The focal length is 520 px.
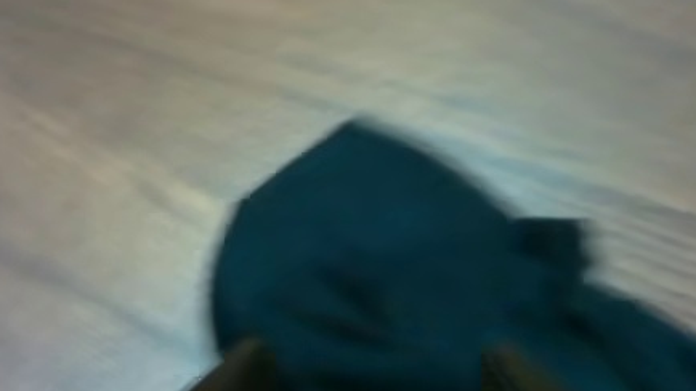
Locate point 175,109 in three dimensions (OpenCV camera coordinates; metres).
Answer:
(-0.102, -0.051, 0.312)

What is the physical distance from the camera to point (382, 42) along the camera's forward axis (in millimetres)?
320

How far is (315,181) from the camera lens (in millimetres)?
300

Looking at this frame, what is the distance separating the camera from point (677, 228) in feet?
0.972

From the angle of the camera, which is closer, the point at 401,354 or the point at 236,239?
the point at 401,354

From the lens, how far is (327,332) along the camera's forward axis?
0.279m

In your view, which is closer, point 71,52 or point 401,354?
point 401,354

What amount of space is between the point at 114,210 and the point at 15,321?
0.076 meters

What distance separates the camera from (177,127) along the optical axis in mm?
310

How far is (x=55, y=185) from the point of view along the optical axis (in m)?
0.303

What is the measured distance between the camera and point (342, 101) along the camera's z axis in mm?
312

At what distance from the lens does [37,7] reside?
0.325m

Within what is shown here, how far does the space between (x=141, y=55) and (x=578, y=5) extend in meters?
0.276

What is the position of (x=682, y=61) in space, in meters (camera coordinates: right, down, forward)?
(0.214, -0.085, 0.316)

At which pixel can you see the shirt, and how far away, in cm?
(379, 260), 28.5 cm

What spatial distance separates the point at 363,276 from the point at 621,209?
15.8 cm

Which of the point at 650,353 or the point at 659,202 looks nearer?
the point at 650,353

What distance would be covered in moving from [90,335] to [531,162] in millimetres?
265
